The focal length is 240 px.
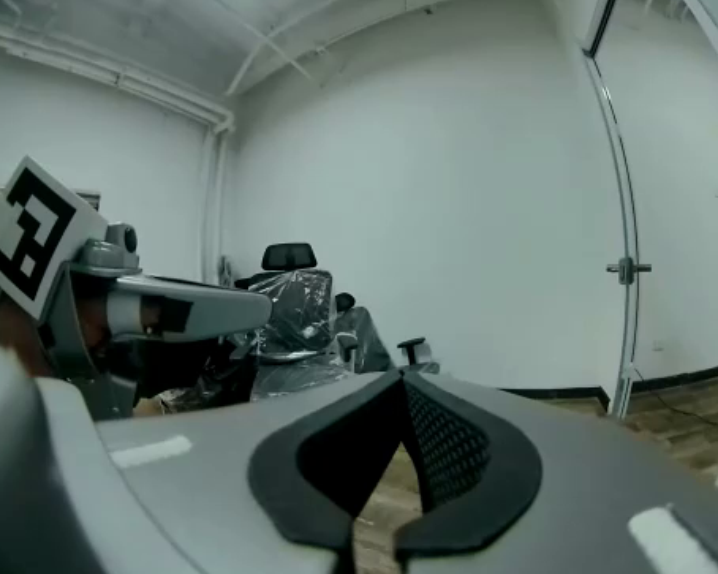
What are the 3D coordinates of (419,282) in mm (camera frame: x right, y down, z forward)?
(415, -29, 1599)

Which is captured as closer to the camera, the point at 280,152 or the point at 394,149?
the point at 394,149

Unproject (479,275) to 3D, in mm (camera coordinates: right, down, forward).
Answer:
(754, -60, 1367)

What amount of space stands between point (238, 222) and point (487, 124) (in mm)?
2665

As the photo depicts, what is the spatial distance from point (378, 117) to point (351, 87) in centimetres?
49.2

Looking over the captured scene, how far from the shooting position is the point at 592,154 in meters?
0.851

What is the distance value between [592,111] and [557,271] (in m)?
1.065

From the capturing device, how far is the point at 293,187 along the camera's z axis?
7.037 feet

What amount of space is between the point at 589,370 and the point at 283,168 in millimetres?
2984

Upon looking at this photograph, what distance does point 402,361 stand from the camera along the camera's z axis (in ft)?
5.686

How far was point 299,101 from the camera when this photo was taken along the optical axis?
80.79 inches

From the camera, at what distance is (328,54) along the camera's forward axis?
1596 mm

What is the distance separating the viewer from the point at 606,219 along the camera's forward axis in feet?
2.838

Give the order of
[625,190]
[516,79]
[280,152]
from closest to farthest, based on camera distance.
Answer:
[625,190] < [516,79] < [280,152]

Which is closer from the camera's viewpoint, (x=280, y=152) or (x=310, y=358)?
(x=310, y=358)

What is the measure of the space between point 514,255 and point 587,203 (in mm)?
550

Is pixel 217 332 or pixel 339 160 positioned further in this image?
pixel 339 160

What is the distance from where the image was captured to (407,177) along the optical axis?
155.7 cm

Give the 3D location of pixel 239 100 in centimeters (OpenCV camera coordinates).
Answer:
(-166.8, -233.5, 249.3)

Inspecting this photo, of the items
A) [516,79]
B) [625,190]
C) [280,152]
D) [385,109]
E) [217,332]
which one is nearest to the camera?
[217,332]

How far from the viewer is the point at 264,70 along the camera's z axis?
6.435 feet

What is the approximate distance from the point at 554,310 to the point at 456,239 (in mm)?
765

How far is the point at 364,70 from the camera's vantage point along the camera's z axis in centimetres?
163.7
